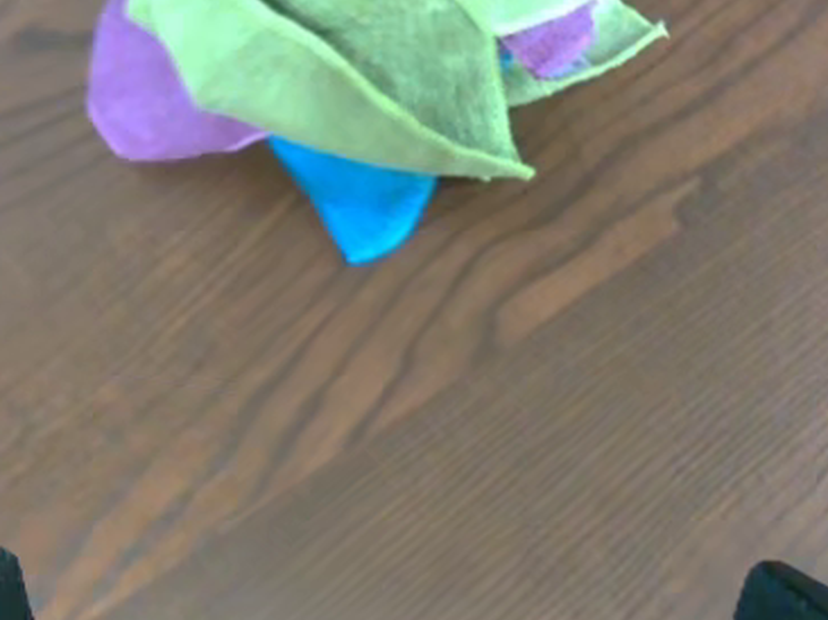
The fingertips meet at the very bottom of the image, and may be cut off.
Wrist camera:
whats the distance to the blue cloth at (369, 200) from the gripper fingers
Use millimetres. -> 260 mm
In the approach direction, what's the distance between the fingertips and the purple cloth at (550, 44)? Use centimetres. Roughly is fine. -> 25 cm
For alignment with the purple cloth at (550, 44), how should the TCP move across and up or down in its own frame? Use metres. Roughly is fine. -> Right 0.07 m; up 0.06 m
